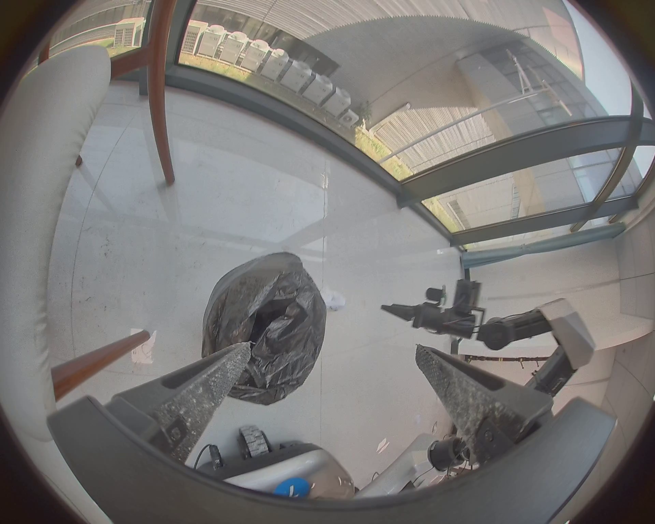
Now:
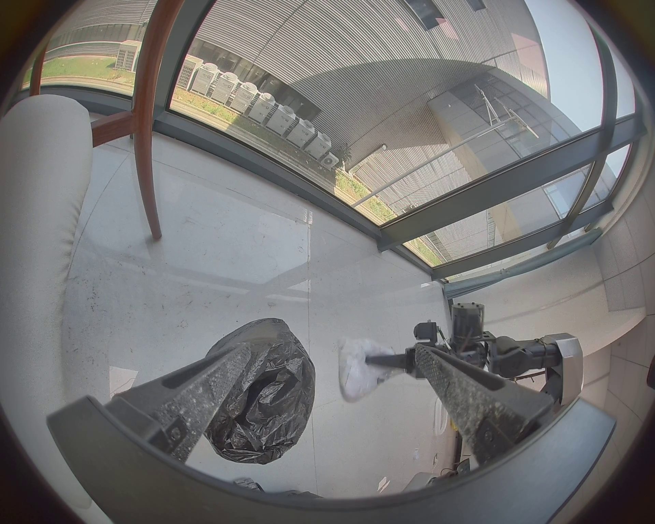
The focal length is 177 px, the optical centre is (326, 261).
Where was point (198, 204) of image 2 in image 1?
[212, 149]
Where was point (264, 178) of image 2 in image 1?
[279, 124]
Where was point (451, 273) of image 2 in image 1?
[469, 241]
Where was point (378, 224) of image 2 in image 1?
[398, 179]
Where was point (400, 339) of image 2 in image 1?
[412, 297]
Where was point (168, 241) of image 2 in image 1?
[181, 184]
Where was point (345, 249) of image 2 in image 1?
[363, 201]
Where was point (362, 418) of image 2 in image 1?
[369, 373]
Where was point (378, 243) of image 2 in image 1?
[398, 199]
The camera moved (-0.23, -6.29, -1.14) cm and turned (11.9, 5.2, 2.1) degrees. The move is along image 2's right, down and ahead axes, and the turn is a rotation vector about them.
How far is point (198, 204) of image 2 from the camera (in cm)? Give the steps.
In image 1: (212, 149)
Lens distortion: too large to triangulate
Estimated depth ≈ 48.4 cm
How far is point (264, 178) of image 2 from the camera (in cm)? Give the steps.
In image 1: (279, 124)
Lens distortion: too large to triangulate
Estimated depth ≈ 70.7 cm
